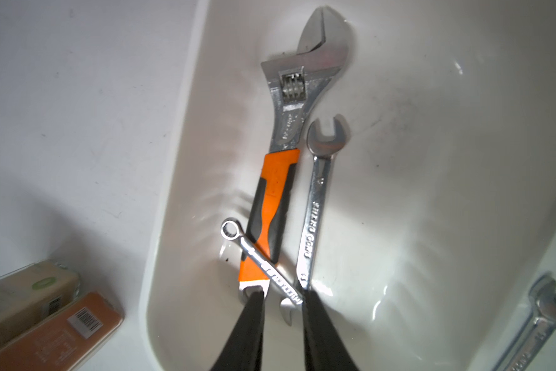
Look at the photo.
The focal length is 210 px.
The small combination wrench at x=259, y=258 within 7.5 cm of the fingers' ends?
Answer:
yes
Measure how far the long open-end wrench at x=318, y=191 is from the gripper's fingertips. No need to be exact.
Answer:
about 8 cm
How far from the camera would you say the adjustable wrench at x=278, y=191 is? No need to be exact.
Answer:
about 14 cm
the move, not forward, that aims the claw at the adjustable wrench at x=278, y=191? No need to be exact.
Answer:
0 cm to the left, 2 cm up
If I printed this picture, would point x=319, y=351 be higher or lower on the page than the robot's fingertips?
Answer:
lower
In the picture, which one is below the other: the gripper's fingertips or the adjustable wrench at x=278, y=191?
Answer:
the gripper's fingertips
